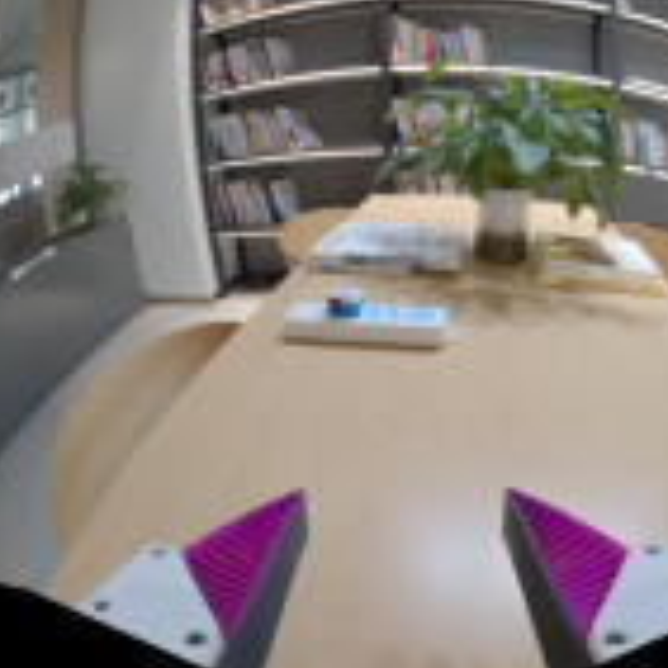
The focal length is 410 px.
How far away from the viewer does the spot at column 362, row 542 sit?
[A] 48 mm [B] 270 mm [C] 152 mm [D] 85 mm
B
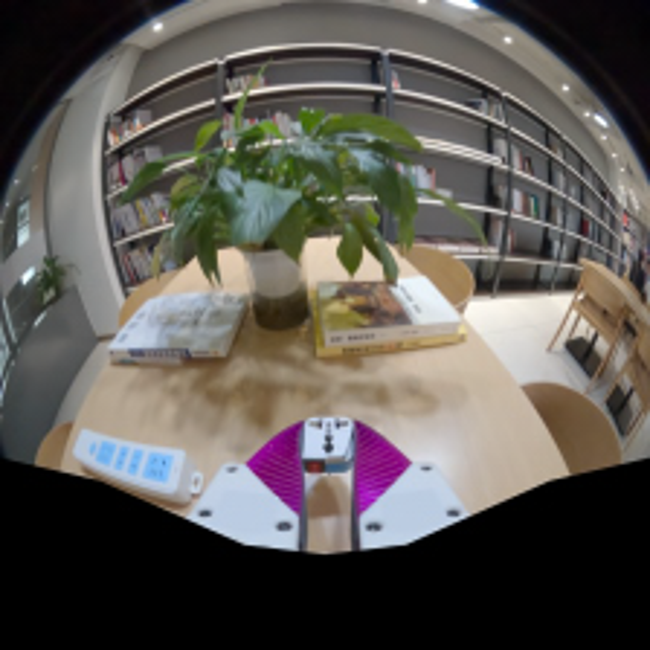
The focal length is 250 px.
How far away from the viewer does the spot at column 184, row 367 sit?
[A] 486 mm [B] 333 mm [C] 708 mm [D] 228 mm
B
